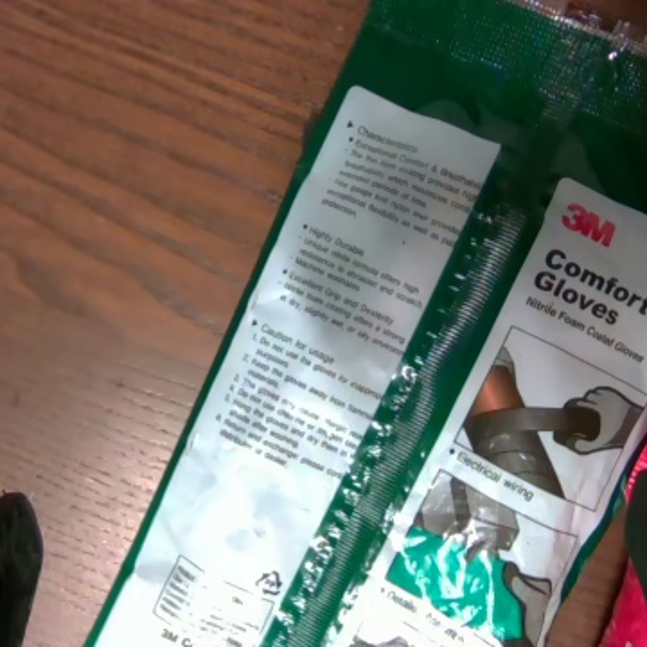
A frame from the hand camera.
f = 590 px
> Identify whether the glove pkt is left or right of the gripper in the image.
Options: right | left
right
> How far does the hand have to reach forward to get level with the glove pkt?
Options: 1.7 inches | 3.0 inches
3.0 inches
